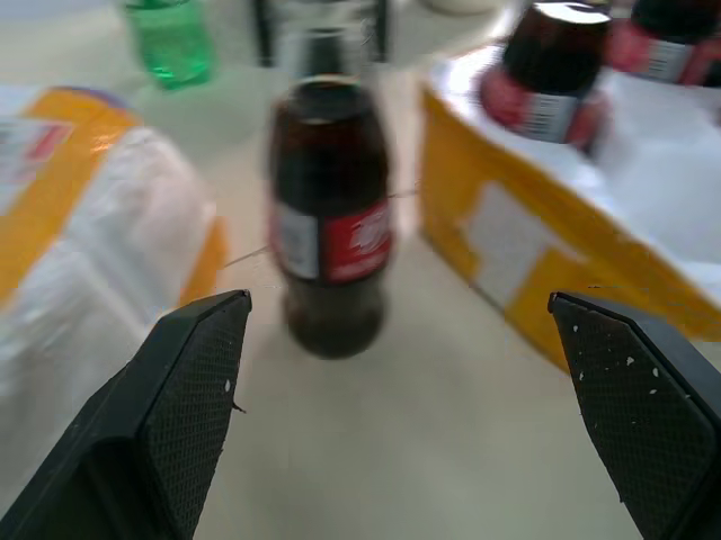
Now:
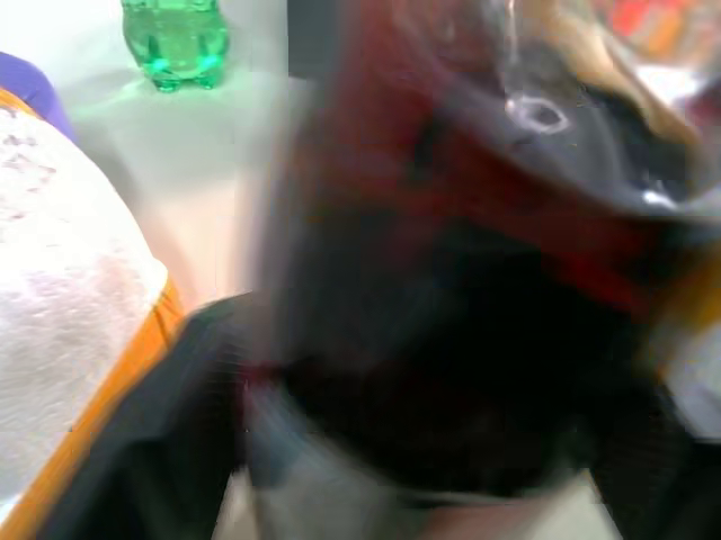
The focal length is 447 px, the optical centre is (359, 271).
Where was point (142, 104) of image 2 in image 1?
[155, 103]
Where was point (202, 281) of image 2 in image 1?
[223, 219]
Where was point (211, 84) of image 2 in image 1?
[204, 82]
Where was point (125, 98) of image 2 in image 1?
[142, 100]
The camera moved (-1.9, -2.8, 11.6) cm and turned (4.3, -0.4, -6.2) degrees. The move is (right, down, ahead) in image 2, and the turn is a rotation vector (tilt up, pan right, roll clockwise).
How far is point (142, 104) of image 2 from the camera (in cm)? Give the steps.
Match in image 1: (155, 103)
Lens distortion: small
Without the rotation = (155, 103) rotated by (-4.3, 0.4, 6.2) degrees = (181, 121)
Parallax in x = 181 - 142 = 39 px
Pixels from centre = 181 - 359 = -178 px
Depth = (focal length * move right - pixels from centre * move ahead) / parallax = (447 * (-1.9) - (-178) * 11.6) / 39 = (-849.3 - (-2064.8)) / 39 = 1215.5 / 39 = 31.2 cm
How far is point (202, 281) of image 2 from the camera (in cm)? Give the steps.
Match in image 1: (223, 219)
Lens distortion: small
Without the rotation = (223, 219) rotated by (-4.3, 0.4, 6.2) degrees = (232, 239)
Parallax in y = 239 - 281 = -42 px
Pixels from centre = 239 - 271 = -32 px
Depth = (focal length * move down - pixels from centre * move ahead) / parallax = (447 * (-2.8) - (-32) * 11.6) / (-42) = (-1251.6 - (-371.2)) / (-42) = -880.4 / (-42) = 21.0 cm
